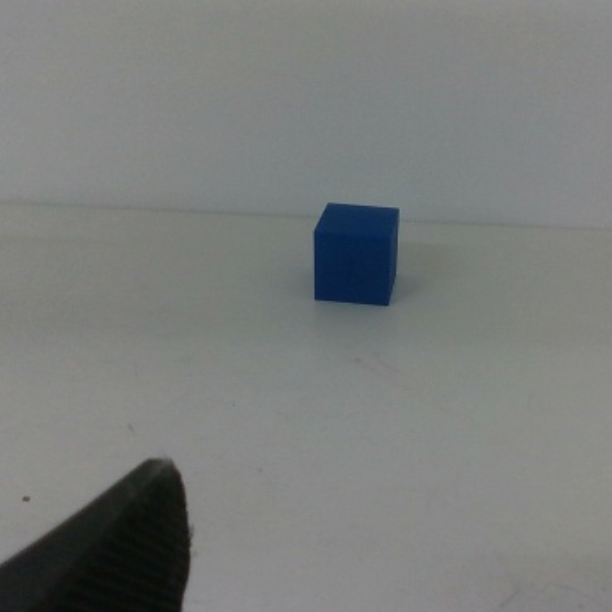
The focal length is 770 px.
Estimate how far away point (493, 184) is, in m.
0.628
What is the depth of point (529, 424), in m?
0.405
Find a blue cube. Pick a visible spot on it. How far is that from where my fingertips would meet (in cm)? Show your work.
Where the fingertips would meet: at (425, 509), depth ≈ 11.9 cm
Blue cube: at (357, 254), depth ≈ 48.9 cm
Forward = object depth − fingertip depth = 48.9 − 11.9 = 37.0 cm
Right of the fingertips ≈ -2.3 cm
Down from the fingertips ≈ -6.4 cm
Total distance = √(forward² + right² + down²) = √(37.0² + (-2.3)² + (-6.4)²) = 37.6 cm
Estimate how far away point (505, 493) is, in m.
0.357
